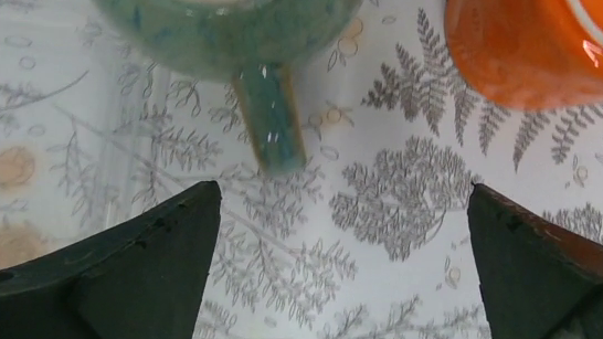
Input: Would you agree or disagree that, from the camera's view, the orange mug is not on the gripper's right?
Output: disagree
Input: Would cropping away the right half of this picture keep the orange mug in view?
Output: no
